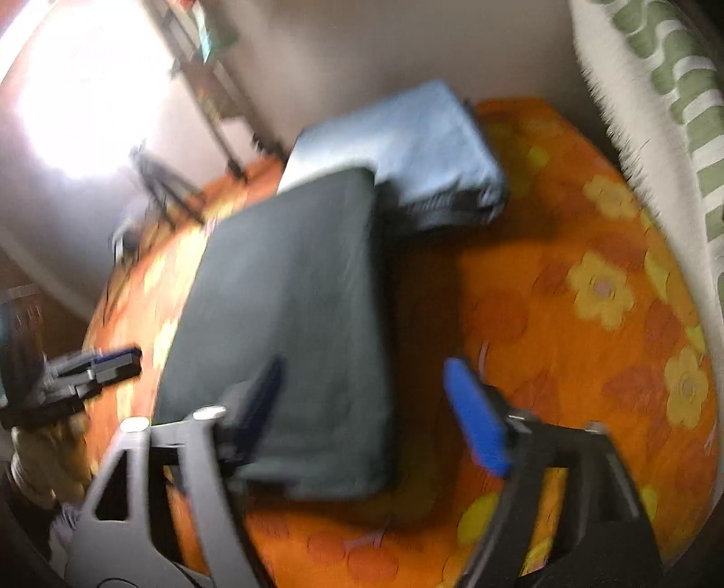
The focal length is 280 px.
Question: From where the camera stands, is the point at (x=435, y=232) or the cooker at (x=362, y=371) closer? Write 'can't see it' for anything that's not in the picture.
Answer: can't see it

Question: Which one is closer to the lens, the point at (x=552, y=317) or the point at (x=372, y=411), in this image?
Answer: the point at (x=372, y=411)

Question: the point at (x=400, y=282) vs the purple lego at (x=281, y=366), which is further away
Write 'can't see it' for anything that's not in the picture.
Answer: can't see it

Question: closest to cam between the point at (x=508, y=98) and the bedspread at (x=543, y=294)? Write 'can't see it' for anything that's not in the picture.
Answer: the bedspread at (x=543, y=294)

